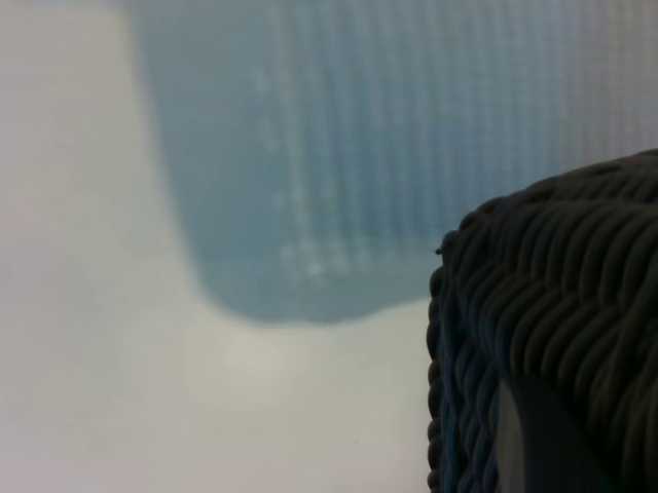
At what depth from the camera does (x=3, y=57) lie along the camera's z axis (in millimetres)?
147

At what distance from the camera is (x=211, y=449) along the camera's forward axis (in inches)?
8.25

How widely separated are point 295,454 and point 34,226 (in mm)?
135

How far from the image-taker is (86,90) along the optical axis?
0.520ft

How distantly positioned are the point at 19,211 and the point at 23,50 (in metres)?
0.046

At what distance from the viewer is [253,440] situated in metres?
0.215

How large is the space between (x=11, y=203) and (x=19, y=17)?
5.2 cm

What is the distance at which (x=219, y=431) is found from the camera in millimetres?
209

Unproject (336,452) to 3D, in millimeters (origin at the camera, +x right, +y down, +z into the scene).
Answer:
(1, 95, 231)

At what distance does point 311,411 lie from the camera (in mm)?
221

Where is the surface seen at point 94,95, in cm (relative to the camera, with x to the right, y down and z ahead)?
(-7.2, -4.1, 16.0)

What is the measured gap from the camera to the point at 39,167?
0.159m

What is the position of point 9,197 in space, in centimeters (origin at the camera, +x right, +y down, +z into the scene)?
(-9.6, -1.0, 15.8)

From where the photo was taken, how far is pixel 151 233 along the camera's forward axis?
177 mm

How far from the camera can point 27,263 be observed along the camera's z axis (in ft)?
0.544

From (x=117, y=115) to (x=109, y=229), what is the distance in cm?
3.7

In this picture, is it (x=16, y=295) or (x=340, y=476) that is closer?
(x=16, y=295)

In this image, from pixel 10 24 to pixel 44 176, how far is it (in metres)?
0.043

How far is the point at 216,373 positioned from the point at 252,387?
16mm
